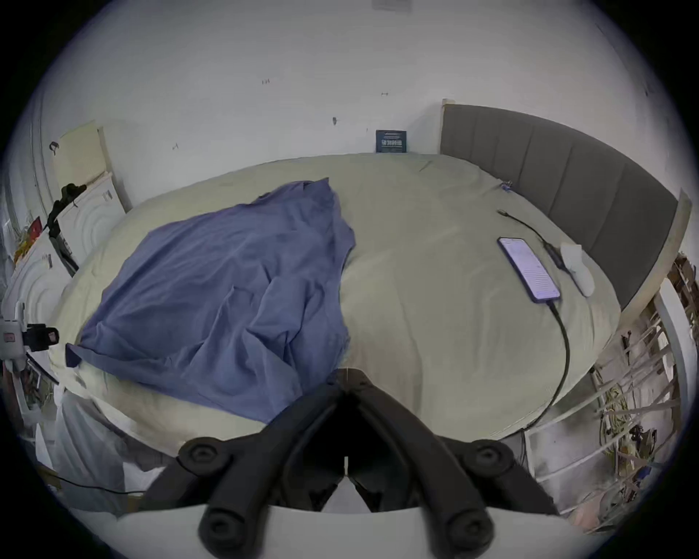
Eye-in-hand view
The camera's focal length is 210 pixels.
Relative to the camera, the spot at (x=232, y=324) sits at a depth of 9.5 in.
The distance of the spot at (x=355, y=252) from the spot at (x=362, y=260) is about 0.9 in.
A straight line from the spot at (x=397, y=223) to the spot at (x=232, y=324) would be 13.1 in long.
